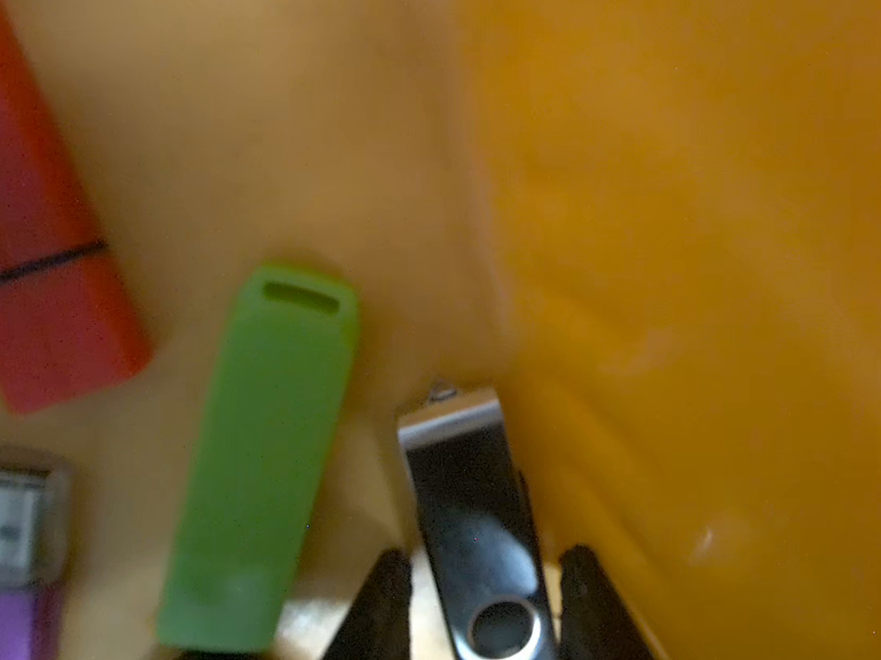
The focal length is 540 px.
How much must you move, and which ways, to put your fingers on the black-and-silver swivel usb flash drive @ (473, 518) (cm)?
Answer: 0.5 centimetres left, then 1.4 centimetres up, then 0.1 centimetres back
